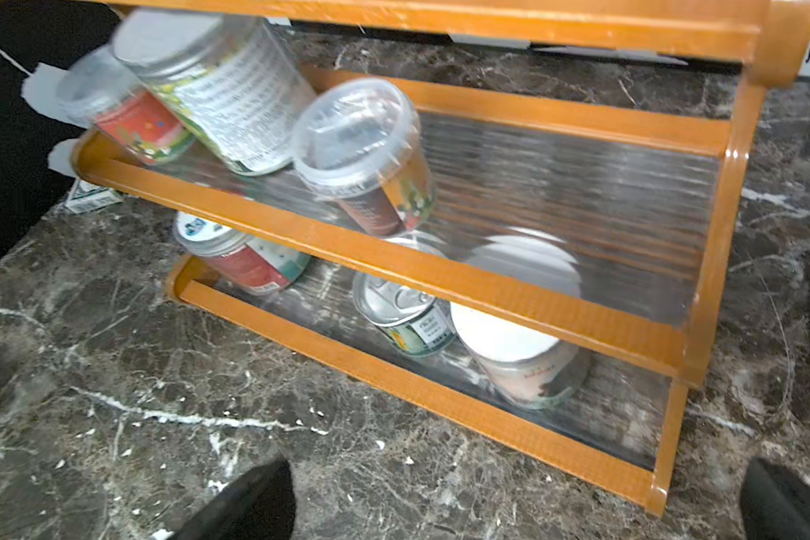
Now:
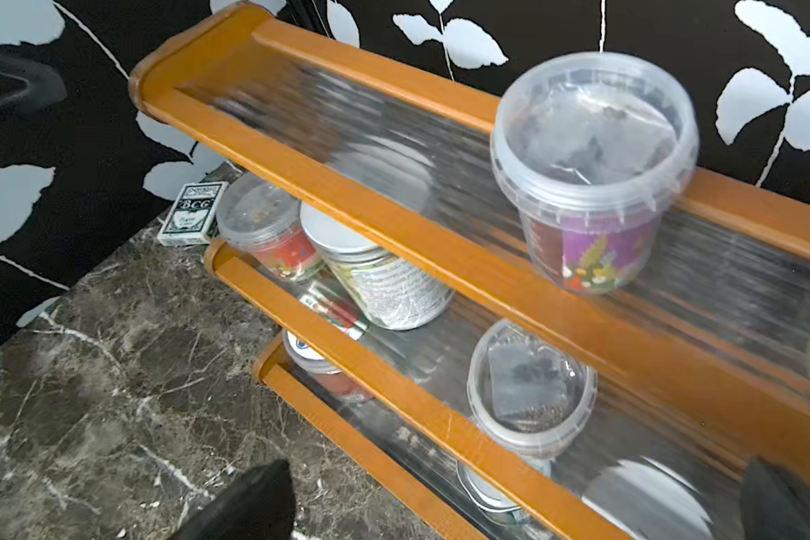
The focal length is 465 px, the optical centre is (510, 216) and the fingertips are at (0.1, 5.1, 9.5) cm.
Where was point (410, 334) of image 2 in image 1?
[275, 176]
